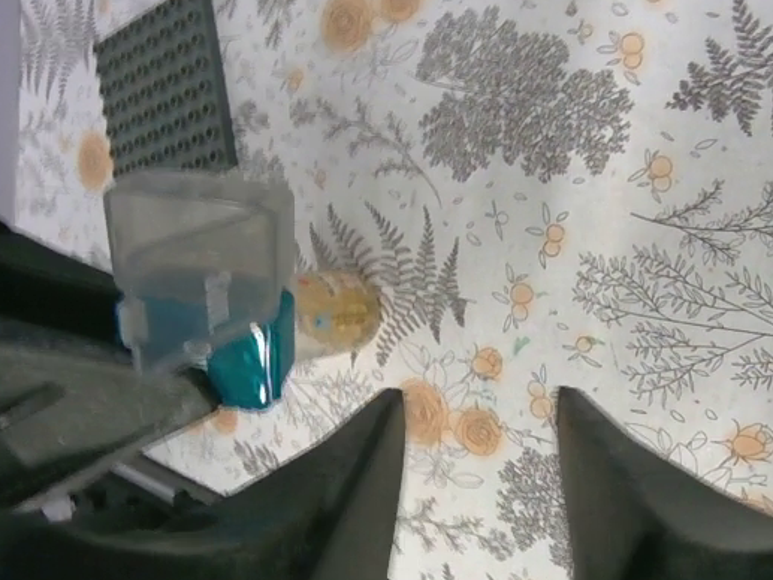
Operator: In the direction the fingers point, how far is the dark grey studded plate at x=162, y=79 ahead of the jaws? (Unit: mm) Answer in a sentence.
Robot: The along-axis distance from the fingertips to the dark grey studded plate at x=162, y=79 works out to 348 millimeters.
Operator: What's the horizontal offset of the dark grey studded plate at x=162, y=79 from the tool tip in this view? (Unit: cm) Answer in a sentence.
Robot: Centering the tool tip on the dark grey studded plate at x=162, y=79 calls for a sideways translation of 23.0 centimeters to the left.
